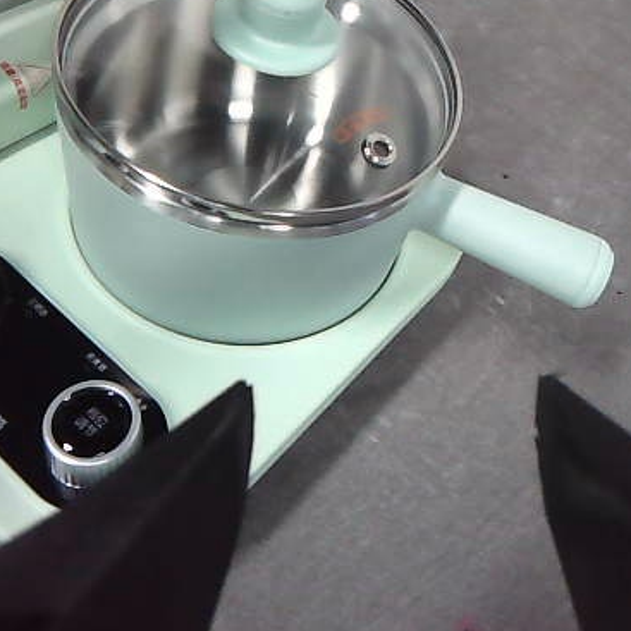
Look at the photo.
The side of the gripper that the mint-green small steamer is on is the left.
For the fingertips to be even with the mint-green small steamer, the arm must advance 0.137 m.
